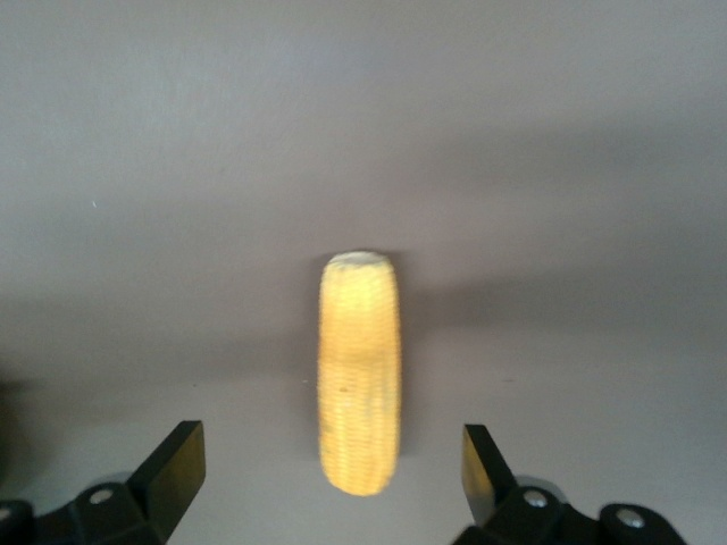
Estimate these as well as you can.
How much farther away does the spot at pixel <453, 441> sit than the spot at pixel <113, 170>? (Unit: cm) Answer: ~4.8cm.
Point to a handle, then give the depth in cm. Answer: I can't see the handle here.
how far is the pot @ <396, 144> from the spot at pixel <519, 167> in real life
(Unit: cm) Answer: I don't see any pot in this image.
